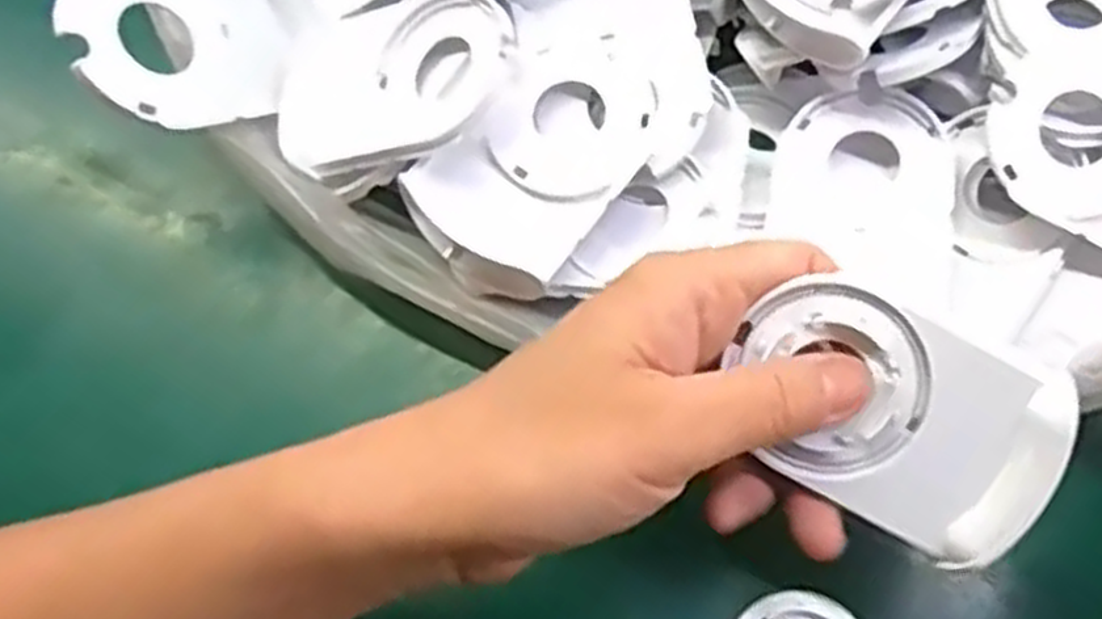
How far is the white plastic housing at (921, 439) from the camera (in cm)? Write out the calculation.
Opposite edges: (734, 339), (1056, 492)
Actual span ≈ 8.9 cm
Apparent span = sqrt((1056 - 734)^2 + (492 - 339)^2) = 357 px
Focal length ≈ 1030 px
Distance = focal length * actual span / apparent span = 1030 * 8.9 / 357 = 25.7 cm
